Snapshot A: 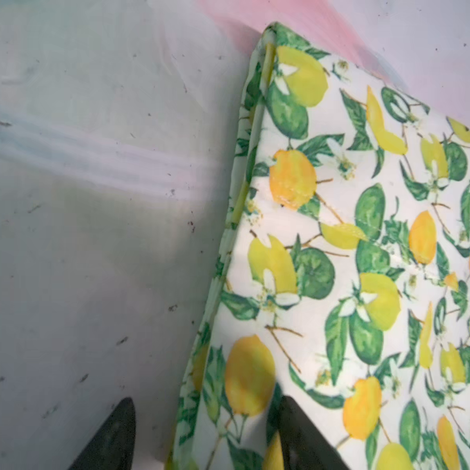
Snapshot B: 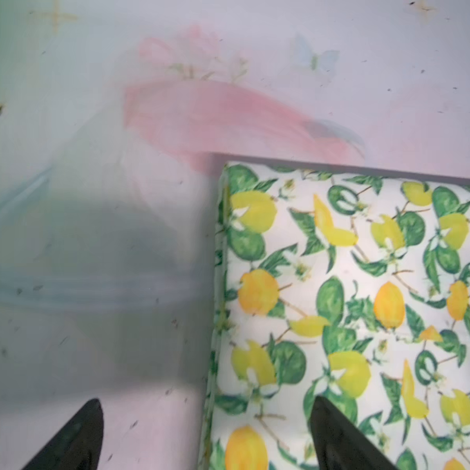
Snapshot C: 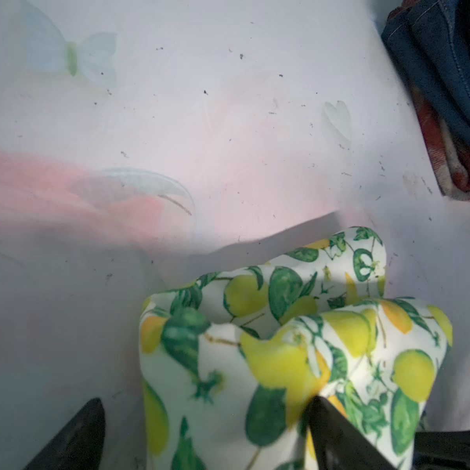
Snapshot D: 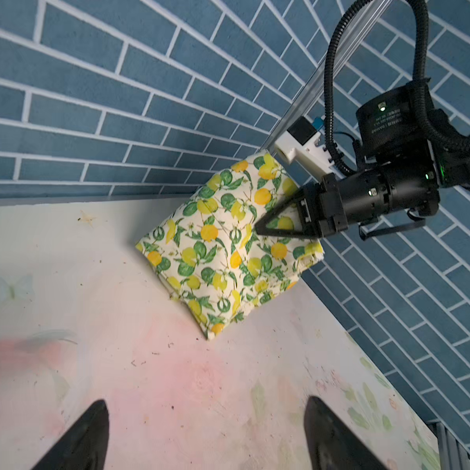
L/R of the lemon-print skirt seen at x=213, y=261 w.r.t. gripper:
right
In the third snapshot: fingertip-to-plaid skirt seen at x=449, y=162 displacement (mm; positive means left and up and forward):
[-257, +47, +220]
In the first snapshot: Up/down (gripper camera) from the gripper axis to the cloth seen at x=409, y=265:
up
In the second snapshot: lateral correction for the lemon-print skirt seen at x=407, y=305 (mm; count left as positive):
-121
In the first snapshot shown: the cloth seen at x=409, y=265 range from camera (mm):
131
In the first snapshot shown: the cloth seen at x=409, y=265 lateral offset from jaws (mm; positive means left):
-104
